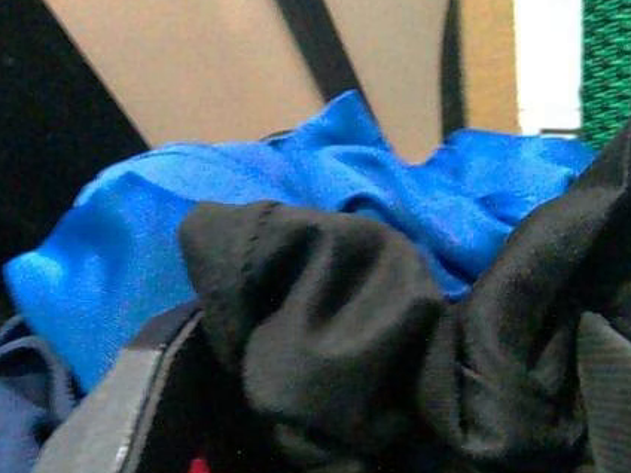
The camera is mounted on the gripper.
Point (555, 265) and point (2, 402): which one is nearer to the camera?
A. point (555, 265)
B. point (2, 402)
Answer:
A. point (555, 265)
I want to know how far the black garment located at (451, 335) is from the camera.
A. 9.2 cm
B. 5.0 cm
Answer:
A. 9.2 cm
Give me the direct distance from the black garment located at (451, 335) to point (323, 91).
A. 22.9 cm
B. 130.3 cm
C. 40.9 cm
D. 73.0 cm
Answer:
D. 73.0 cm
